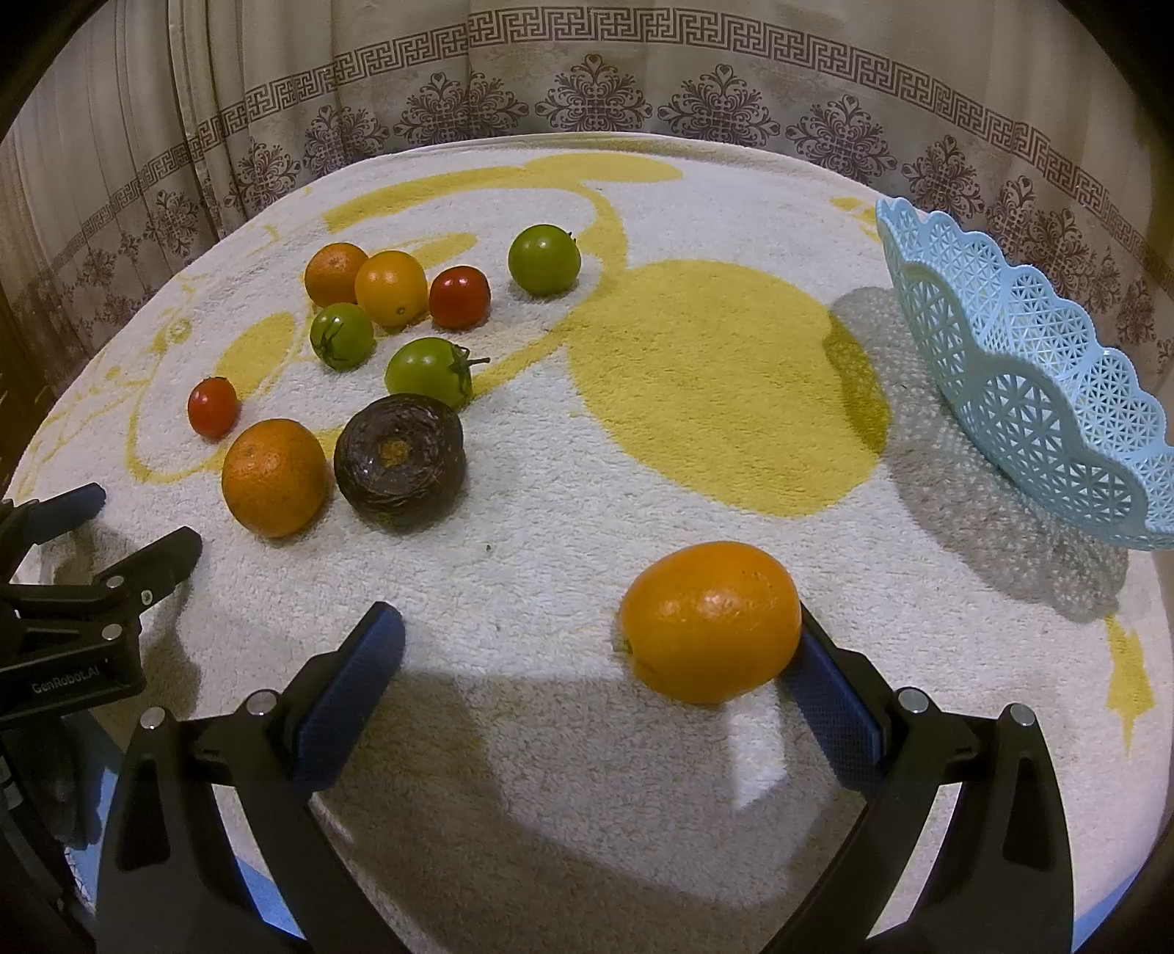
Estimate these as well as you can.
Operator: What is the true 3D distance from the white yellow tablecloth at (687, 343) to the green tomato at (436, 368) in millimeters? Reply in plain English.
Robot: The direct distance between the white yellow tablecloth at (687, 343) and the green tomato at (436, 368) works out to 99 millimeters.
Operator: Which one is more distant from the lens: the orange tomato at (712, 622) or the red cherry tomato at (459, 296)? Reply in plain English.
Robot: Checking the orange tomato at (712, 622) against the red cherry tomato at (459, 296), the farther from the camera turns out to be the red cherry tomato.
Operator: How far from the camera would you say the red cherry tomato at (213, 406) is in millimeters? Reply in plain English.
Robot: The range from the camera to the red cherry tomato at (213, 406) is 146 millimeters.
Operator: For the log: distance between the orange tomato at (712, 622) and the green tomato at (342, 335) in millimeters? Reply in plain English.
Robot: Measured in 3D, the distance from the orange tomato at (712, 622) to the green tomato at (342, 335) is 173 millimeters.
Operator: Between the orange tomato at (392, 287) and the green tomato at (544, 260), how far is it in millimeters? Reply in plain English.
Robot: The distance separating the green tomato at (544, 260) and the orange tomato at (392, 287) is roughly 70 millimeters.
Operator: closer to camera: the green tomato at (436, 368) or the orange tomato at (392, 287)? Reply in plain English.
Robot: Comparing the green tomato at (436, 368) and the orange tomato at (392, 287), the smaller distance from the camera belongs to the green tomato.
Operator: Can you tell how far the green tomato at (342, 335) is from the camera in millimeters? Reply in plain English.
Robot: From the viewpoint of this photo, the green tomato at (342, 335) is 162 millimeters away.
